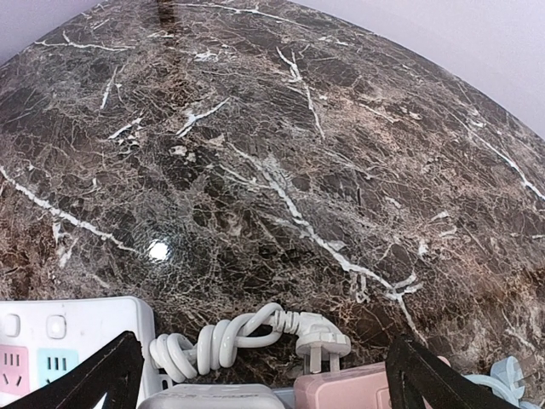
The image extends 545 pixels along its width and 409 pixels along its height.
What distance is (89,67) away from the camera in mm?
322

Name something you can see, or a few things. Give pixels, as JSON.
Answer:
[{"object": "pale grey adapter", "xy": [213, 399]}]

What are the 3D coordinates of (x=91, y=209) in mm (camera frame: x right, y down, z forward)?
(-145, 3, 216)

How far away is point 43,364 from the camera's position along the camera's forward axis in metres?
0.126

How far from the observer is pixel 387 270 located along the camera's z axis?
0.663 ft

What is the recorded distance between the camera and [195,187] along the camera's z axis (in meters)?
0.231

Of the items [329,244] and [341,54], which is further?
[341,54]

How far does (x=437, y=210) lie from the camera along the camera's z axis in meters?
0.231

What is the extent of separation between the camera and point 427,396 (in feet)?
0.205

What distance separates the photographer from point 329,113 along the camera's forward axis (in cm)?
28.2

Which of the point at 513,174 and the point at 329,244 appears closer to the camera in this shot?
the point at 329,244

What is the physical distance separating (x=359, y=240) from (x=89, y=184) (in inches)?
9.19

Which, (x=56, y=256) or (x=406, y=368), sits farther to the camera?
(x=56, y=256)

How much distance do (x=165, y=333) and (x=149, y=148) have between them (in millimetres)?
162

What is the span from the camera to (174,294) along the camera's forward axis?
7.38 inches

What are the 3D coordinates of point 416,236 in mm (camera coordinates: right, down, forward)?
(125, 26, 217)

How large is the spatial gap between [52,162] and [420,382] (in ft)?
1.074

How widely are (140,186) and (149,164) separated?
2.3cm
